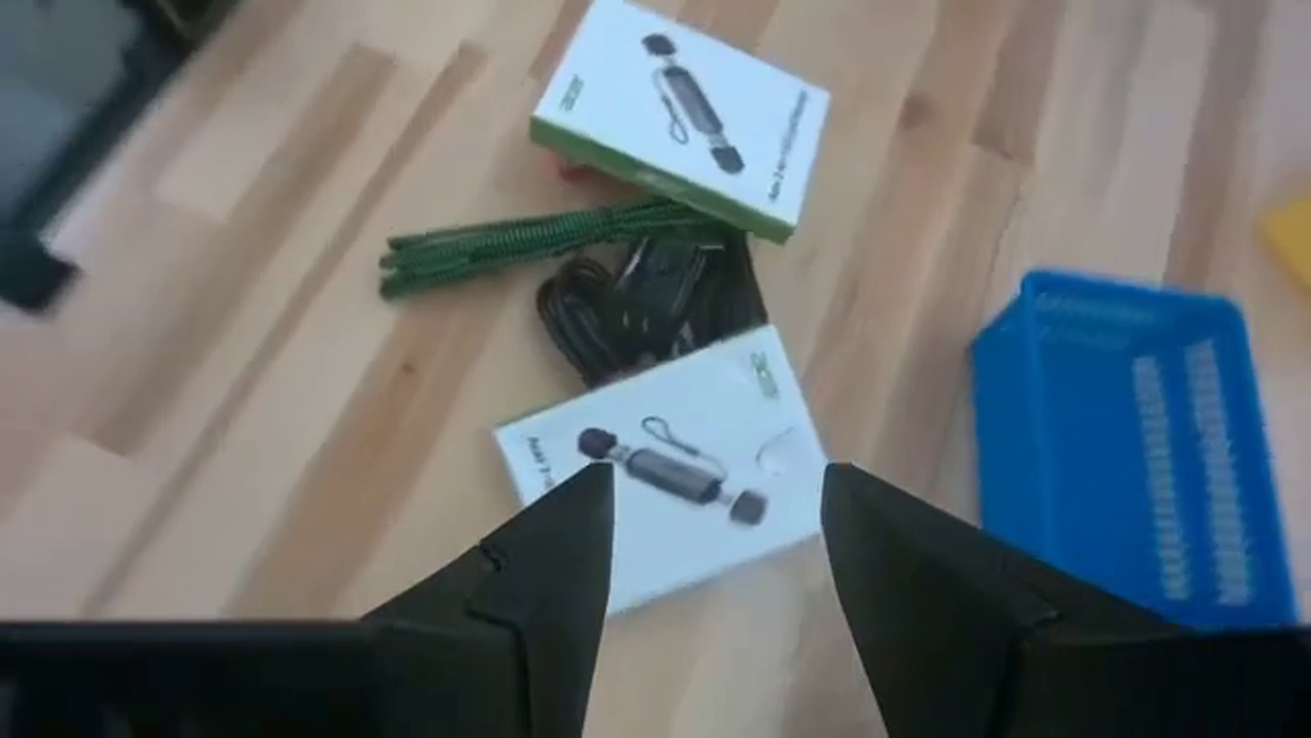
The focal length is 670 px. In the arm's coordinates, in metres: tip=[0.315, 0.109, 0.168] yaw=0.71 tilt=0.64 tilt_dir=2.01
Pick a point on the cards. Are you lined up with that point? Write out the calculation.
Cards: at (666, 470)
Where the gripper would land, going straight down: (599, 524)
Error right in the picture ≈ 0.021 m
Error up in the picture ≈ 0.020 m
Picture right, in the arm's axes = (cos(yaw), sin(yaw)) = (cos(0.71), sin(0.71)) = (0.758, 0.652)
Picture up, in the arm's axes = (-sin(yaw), cos(yaw)) = (-0.652, 0.758)
Move = error right × picture right + error up × picture up = 0.021 × (0.758, 0.652) + 0.020 × (-0.652, 0.758) = (0.003, 0.029) m
Goal = tip + move = (0.315, 0.109) + (0.003, 0.029) = (0.318, 0.138) m
Length of the move = √(0.003² + 0.029²) = 0.029 m
Lined up (within 0.02 m)? 0.029 ≥ 0.02, so no
